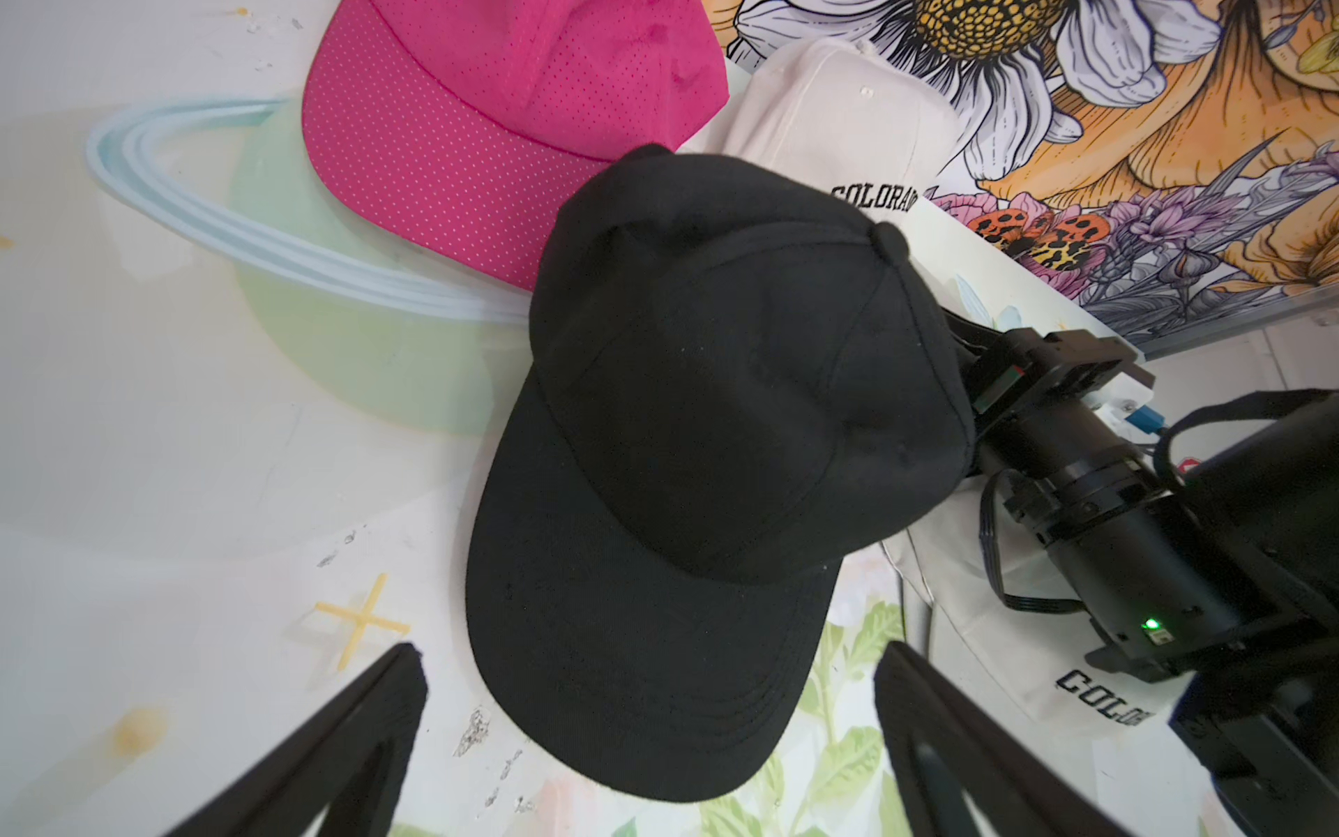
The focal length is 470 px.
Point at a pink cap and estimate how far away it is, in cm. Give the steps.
Pixel: (471, 106)
Endpoints: (306, 144), (681, 144)
Apparent size = 681 - 306 = 375 px
Actual size ~ 19.2 cm
Distance from the camera = focal length * actual size / apparent size = 470 * 19.2 / 375 = 24.1 cm
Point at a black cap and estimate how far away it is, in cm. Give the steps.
Pixel: (741, 423)
Endpoints: (645, 796), (800, 184)
Apparent size = sqrt((800 - 645)**2 + (796 - 184)**2) = 631 px
Actual size ~ 21.3 cm
Distance from the camera = focal length * actual size / apparent size = 470 * 21.3 / 631 = 15.9 cm
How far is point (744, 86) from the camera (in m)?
0.393
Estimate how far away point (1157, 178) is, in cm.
44.5
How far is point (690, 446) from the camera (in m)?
0.155
